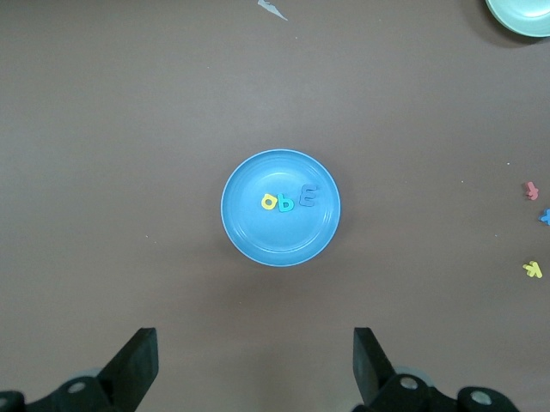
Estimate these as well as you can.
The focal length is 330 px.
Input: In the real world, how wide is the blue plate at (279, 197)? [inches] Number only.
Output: 7.7
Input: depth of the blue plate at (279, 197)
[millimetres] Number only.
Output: 566
